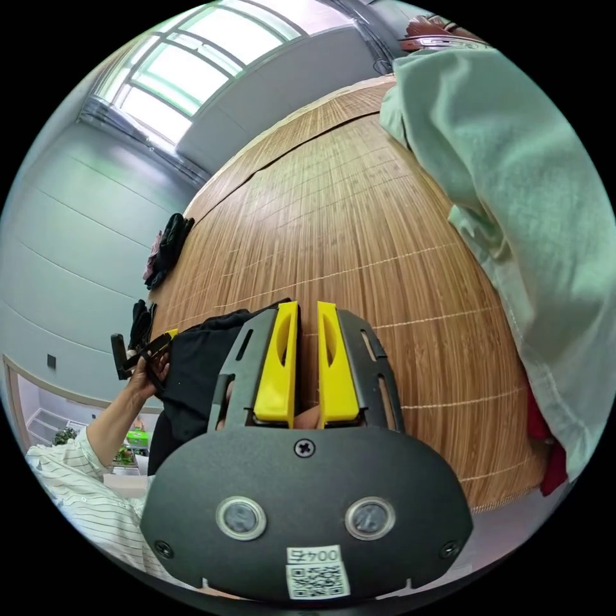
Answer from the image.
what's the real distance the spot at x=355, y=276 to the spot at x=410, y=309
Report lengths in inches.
Looks like 3.7 in.
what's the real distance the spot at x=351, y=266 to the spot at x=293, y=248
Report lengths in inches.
Looks like 5.6 in.
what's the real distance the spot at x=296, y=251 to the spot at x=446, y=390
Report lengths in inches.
Looks like 13.0 in.
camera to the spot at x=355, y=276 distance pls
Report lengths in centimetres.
Approximately 25.4 cm.
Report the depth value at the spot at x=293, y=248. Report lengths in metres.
Close to 0.351 m.
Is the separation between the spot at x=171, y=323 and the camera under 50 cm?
No.
